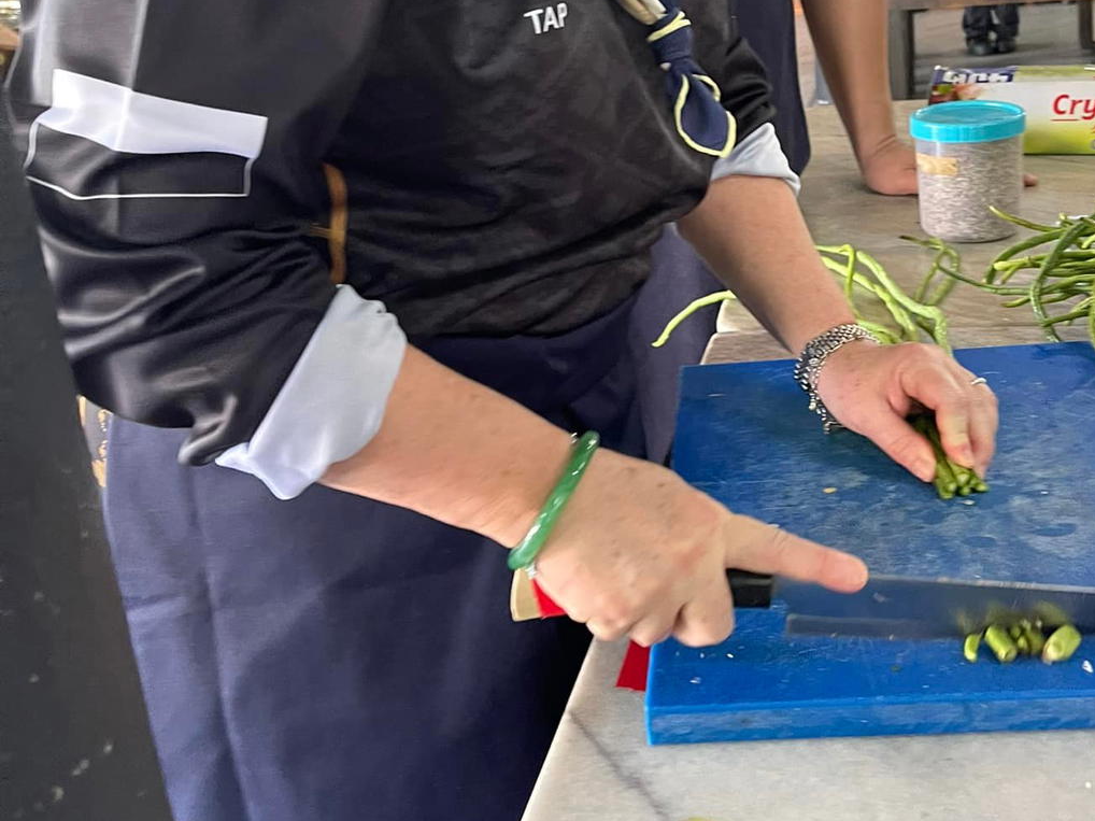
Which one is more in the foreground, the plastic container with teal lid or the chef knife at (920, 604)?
the chef knife
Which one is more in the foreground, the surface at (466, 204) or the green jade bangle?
the green jade bangle
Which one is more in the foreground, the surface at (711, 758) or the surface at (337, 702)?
the surface at (711, 758)
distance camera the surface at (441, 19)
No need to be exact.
93 cm
